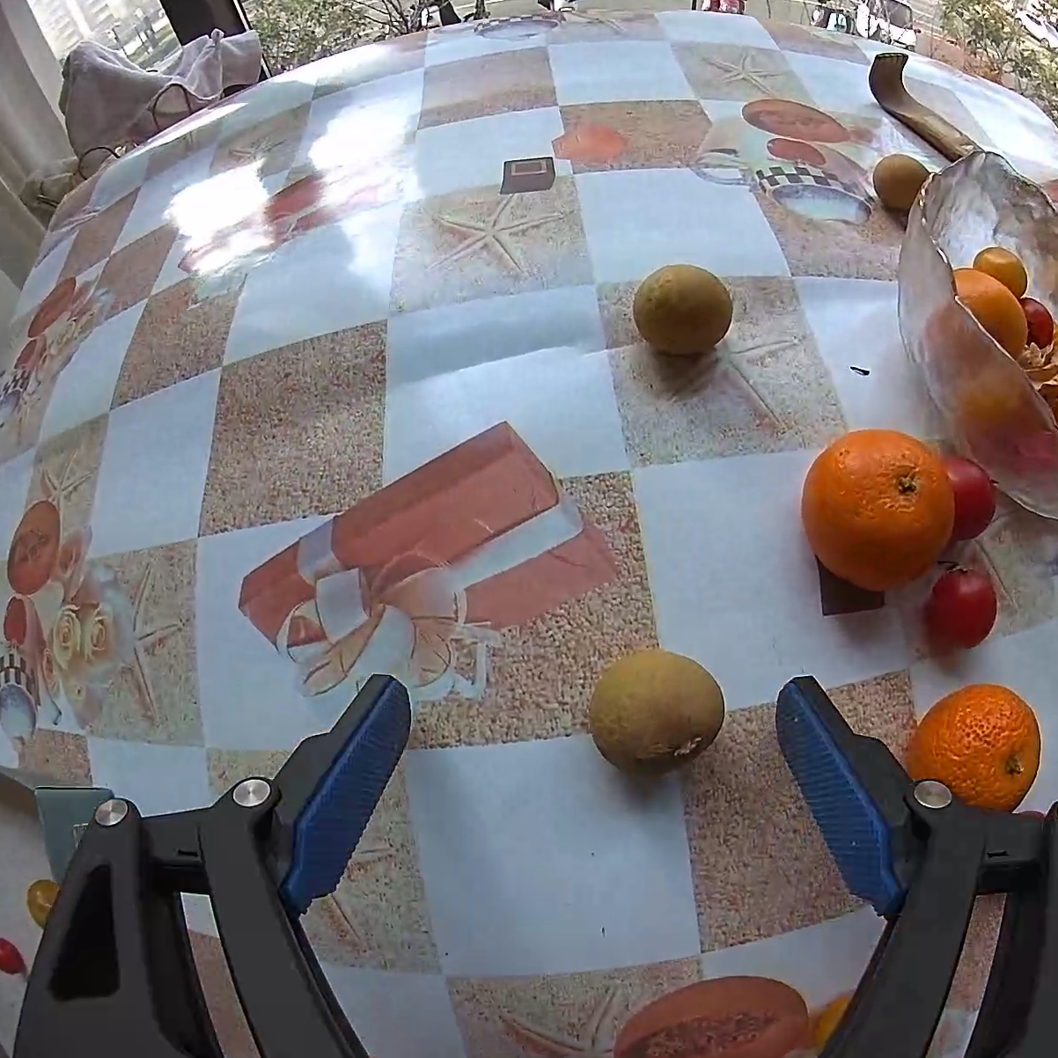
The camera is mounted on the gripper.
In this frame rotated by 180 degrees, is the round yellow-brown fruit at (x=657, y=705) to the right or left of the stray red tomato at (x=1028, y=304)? right
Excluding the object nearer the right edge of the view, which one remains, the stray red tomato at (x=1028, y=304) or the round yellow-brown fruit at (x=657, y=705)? the round yellow-brown fruit
